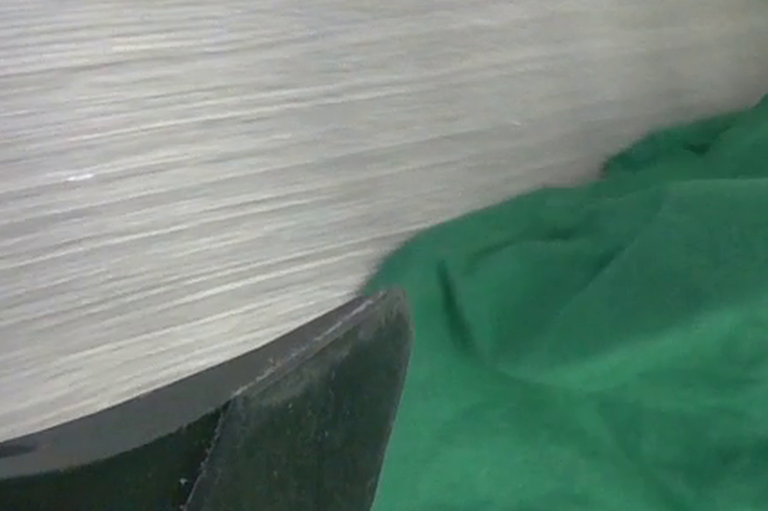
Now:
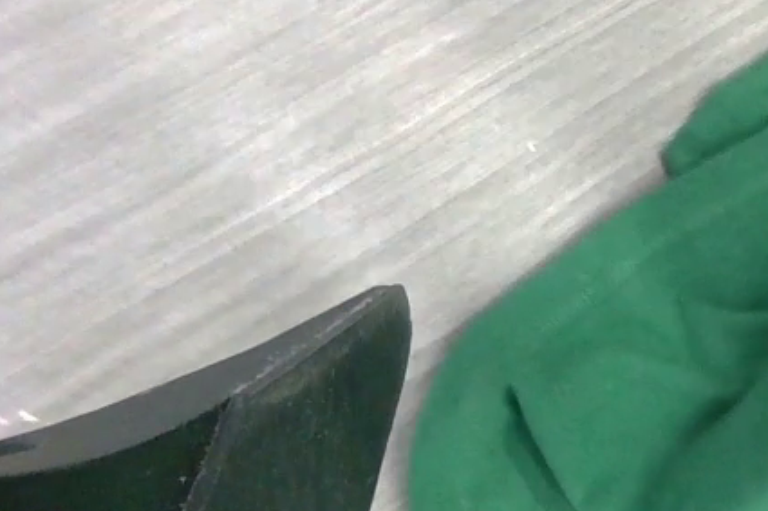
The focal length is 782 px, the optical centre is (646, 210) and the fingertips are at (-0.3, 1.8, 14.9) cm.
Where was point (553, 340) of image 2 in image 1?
[485, 245]
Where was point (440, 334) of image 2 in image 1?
[404, 226]
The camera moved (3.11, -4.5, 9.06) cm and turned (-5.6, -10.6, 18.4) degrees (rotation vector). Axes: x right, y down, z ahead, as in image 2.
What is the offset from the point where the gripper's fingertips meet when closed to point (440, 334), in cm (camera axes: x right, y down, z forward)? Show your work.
Same point in image 1: (404, 226)
Lens distortion: small
Without the rotation = (404, 226) rotated by (5.6, 10.6, -18.4) degrees = (558, 202)
Parallax in y = 202 − 334 = -132 px
Pixels from centre = 202 − 210 = -8 px
Depth = (focal length × move down − pixels from centre × move ahead) ÷ parallax = (782 × (-4.5) − (-8) × 9.06) ÷ (-132) = (-3519 − (-72.48)) ÷ (-132) = -3446.52 ÷ (-132) = 26.1 cm
Right of the camera = (x − centre x) × depth ÷ focal length = (440 − 646) × 26.1 ÷ 782 = -6.9 cm
Down from the camera = (y − centre y) × depth ÷ focal length = (334 − 210) × 26.1 ÷ 782 = 4.1 cm
From the fingertips = (right, down, depth) − fingertips = (-6.9, 4.1, 26.1) − (-0.3, 1.8, 14.9) = (-6.6, 2.3, 11.2) cm
Between the fingers? no
